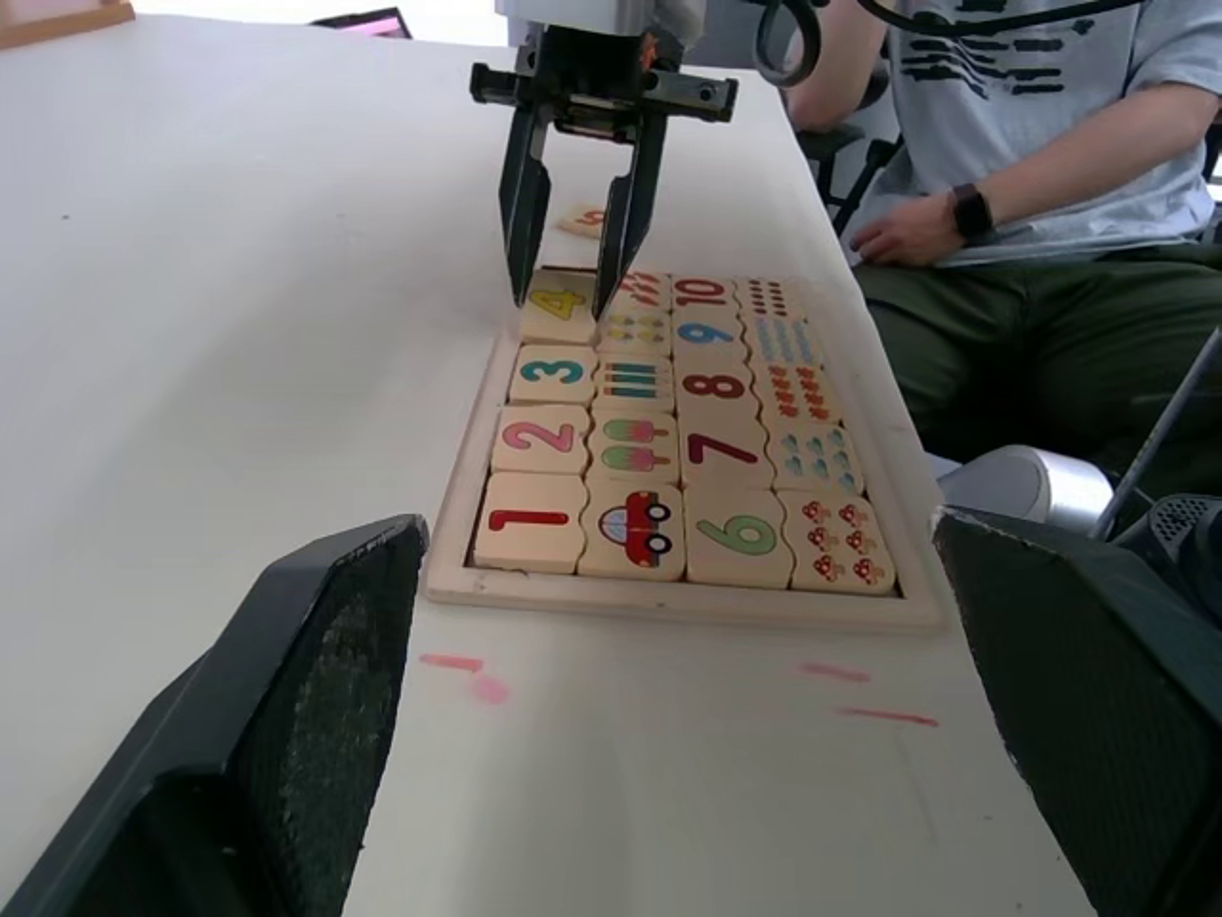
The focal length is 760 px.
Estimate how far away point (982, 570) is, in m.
0.091
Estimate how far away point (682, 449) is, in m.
0.234
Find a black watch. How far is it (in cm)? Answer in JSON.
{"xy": [974, 218], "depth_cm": 89.2}
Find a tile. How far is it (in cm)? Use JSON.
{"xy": [527, 530], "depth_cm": 20.3}
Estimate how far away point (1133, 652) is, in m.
0.065
